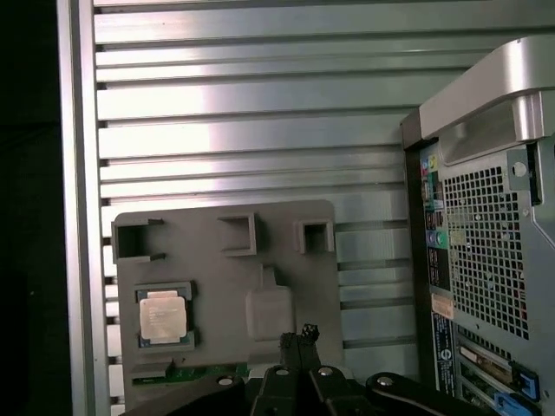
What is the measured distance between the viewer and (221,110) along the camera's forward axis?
35.1 centimetres

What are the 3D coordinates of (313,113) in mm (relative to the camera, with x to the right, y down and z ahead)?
(38, -102, 354)

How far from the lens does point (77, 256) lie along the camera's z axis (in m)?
0.342

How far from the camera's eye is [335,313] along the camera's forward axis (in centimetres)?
34.3

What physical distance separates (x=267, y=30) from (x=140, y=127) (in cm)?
16.4

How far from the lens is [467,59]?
0.358 meters

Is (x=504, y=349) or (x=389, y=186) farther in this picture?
(x=389, y=186)

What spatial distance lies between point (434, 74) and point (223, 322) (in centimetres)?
33.5

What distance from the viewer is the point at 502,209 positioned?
22.5cm

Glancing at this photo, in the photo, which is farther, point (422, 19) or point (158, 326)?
point (422, 19)

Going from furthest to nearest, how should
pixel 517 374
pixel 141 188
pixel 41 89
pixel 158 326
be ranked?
1. pixel 41 89
2. pixel 141 188
3. pixel 158 326
4. pixel 517 374

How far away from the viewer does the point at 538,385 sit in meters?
0.201

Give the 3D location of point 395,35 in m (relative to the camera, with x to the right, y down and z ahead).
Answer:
(0.124, -0.186, 0.357)

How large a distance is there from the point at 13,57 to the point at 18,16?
144 mm

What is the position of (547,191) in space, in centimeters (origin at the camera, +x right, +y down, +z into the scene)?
(15.9, -1.2, 19.9)

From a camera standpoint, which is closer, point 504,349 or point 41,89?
point 504,349

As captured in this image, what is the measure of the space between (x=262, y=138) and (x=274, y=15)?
0.130 metres

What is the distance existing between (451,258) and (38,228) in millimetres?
1295

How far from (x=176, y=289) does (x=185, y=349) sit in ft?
0.187

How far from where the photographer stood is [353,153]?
354 mm

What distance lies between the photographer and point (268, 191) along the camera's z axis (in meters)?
0.352

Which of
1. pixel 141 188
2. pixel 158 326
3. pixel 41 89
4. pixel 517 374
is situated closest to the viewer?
pixel 517 374

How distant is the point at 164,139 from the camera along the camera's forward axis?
34.9 centimetres
